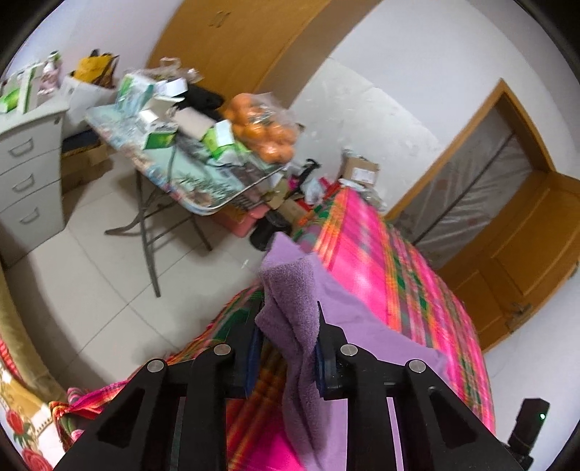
please estimate depth for the surface at <361, 162>
Use a full sentence.
=> By my estimate, the surface at <361, 162> is 1.212m from the camera.
Which is at a greater distance from the camera, the surface at <230, 413> or the surface at <452, 275>? Use a full sentence.
=> Between the surface at <452, 275> and the surface at <230, 413>, the one that lies farther from the camera is the surface at <452, 275>.
Depth check: which is nearer the camera, the surface at <189, 136> or the surface at <323, 99>? Use a full sentence.
=> Between the surface at <189, 136> and the surface at <323, 99>, the one more in the foreground is the surface at <189, 136>.
